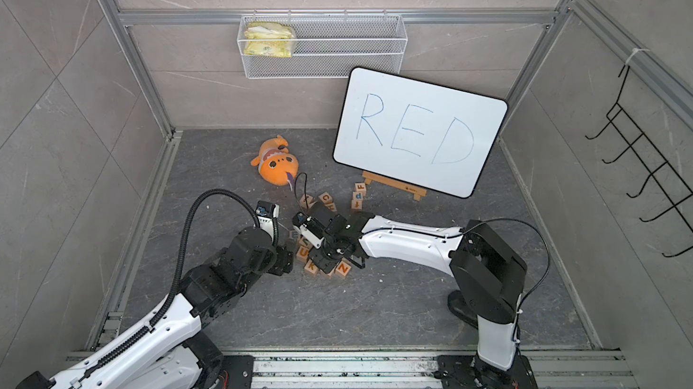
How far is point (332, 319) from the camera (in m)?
0.826
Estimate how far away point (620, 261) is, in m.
0.774
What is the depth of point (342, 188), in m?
1.071
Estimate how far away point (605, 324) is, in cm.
83.6
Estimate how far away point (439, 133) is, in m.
0.940
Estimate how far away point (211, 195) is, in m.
0.608
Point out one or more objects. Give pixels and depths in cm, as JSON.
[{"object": "white wire mesh basket", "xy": [289, 44], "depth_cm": 89.4}, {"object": "wooden easel stand", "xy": [418, 192], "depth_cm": 101.0}, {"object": "white whiteboard with RED", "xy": [392, 126], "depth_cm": 97.3}, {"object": "yellow packet in basket", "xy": [272, 40], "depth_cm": 89.4}]
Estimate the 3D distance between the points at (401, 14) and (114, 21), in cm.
76.9
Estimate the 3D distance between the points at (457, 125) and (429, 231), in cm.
46.5
